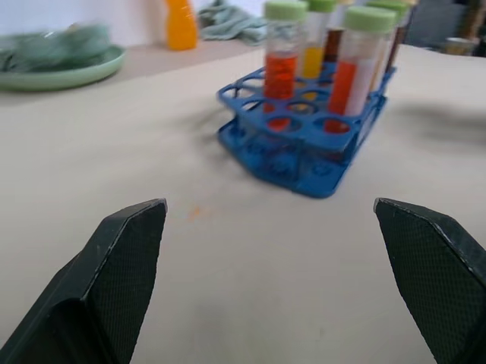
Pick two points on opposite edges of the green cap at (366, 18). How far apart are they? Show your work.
Real size ≈ 3.3 cm
Edges: (345, 16), (395, 23)
Size in the image = √((395 - 345)² + (23 - 16)²) = 50 px
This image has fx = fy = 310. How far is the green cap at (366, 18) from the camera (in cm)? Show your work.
Distance from the camera = focal length × real size / size in the image = 310 × 3.3 / 50 = 20.5 cm
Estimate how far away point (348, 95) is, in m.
0.23
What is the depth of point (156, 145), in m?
0.28
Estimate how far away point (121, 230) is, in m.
0.07
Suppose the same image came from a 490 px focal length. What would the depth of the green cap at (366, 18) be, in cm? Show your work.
Distance from the camera = focal length × real size / size in the image = 490 × 3.3 / 50 = 32.3 cm
